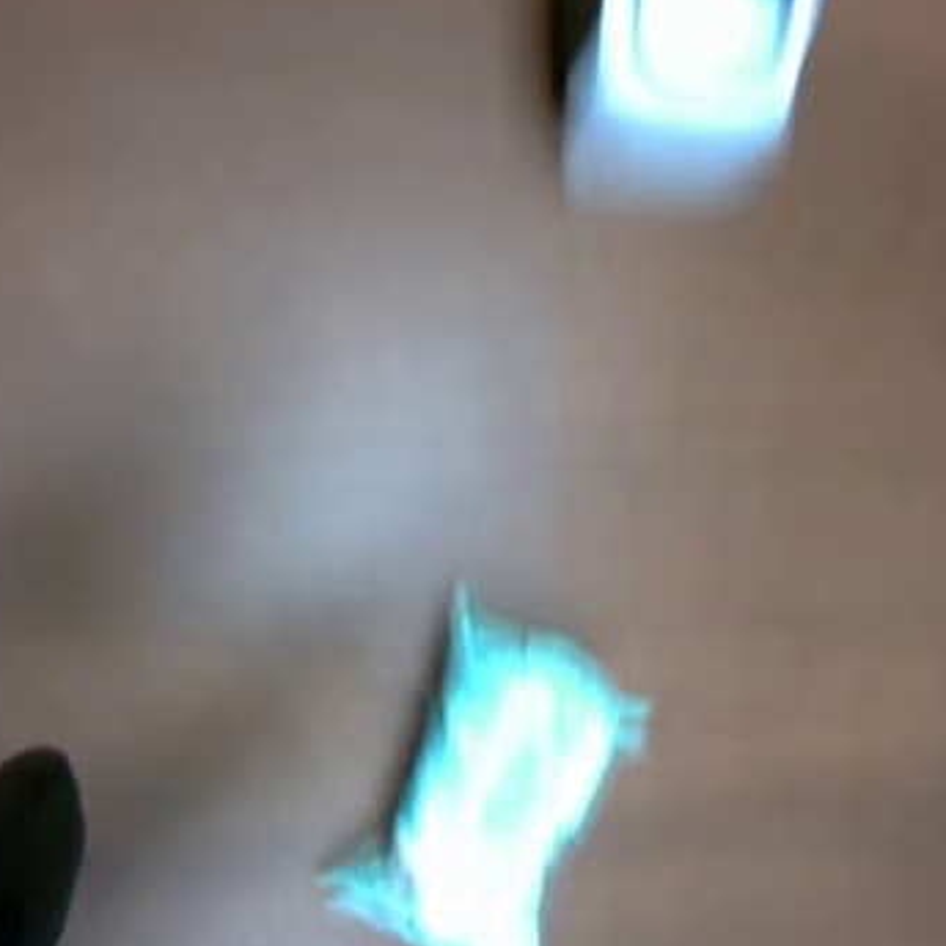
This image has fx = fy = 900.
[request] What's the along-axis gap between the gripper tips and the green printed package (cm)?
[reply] about 17.0 cm
